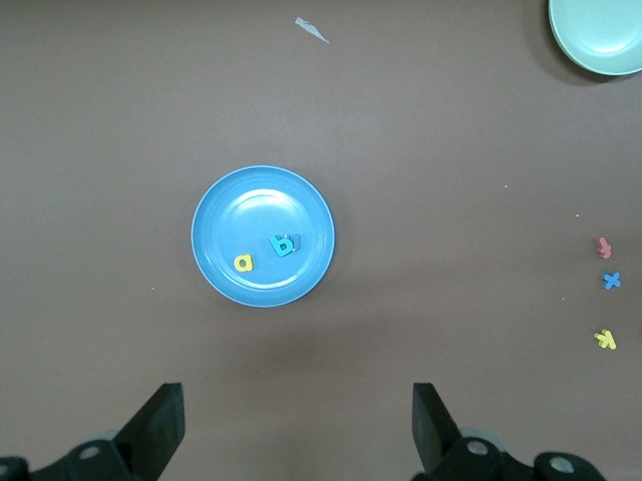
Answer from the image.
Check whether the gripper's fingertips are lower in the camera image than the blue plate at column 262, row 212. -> yes
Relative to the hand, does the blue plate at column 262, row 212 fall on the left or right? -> left
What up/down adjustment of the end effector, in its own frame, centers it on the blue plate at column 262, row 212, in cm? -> up: 7.3 centimeters
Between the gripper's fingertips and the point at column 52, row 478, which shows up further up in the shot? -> the gripper's fingertips
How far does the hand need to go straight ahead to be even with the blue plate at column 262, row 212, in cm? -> 39.4 centimeters
